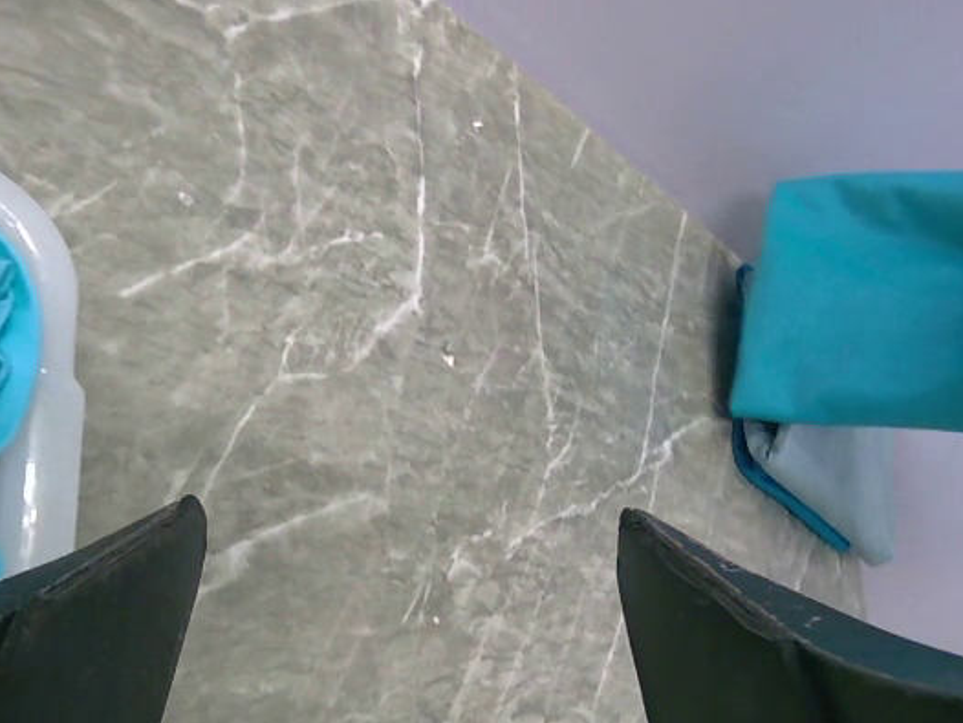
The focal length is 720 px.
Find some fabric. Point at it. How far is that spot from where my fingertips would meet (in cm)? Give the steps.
Where the fingertips would meet: at (408, 522), depth ≈ 14.9 cm
Fabric: at (885, 308), depth ≈ 55.1 cm
Forward = object depth - fingertip depth = 55.1 - 14.9 = 40.2 cm
Right of the fingertips ≈ 35.4 cm
Down from the fingertips ≈ -11.7 cm
Total distance = √(forward² + right² + down²) = √(40.2² + 35.4² + (-11.7)²) = 54.8 cm
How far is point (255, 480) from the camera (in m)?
0.346
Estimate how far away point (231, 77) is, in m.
0.393
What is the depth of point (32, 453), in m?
0.191
